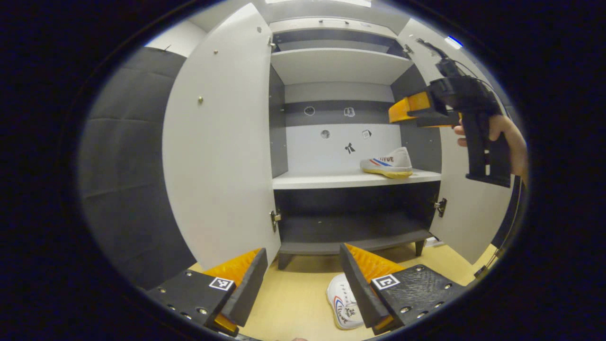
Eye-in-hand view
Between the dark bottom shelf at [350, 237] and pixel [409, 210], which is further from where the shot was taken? pixel [409, 210]
